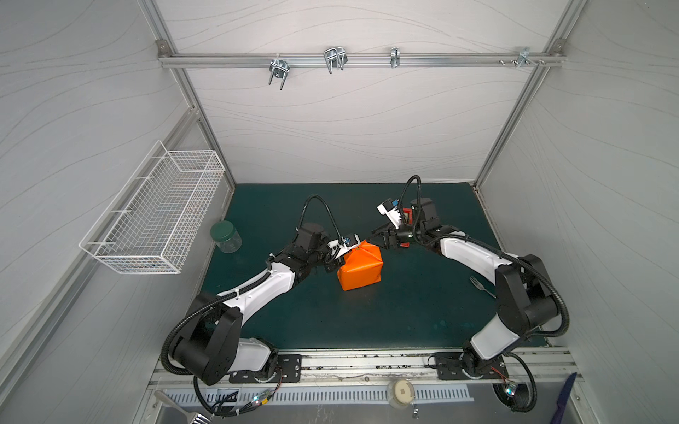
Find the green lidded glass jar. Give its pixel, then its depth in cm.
(228, 240), 94.0 cm
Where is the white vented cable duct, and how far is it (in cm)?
(173, 398), 70.8 cm
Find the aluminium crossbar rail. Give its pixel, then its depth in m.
(540, 60), 0.816 m
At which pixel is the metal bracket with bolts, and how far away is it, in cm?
(524, 58), 78.6 cm
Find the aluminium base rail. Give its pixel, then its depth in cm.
(384, 367), 76.4 cm
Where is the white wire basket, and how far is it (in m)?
(152, 224), 0.700 m
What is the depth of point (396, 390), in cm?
62.8
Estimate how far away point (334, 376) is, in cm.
74.3
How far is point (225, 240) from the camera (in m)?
0.935
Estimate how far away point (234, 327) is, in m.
0.422
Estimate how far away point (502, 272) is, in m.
0.481
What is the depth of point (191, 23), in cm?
77.4
